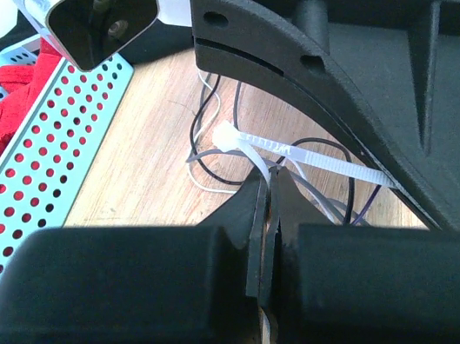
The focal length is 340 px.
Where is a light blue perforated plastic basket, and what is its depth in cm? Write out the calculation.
Position in the image: (38, 175)
Opposite edges: (7, 148), (80, 185)
Size in pixels = √((80 − 7)² + (185 − 148)²) = 82 px
True size ≈ 8.0 cm
Depth = focal length × true size / size in pixels = 340 × 8.0 / 82 = 33.2 cm
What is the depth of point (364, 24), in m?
0.11
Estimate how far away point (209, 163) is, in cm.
28.6
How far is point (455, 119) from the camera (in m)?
0.11
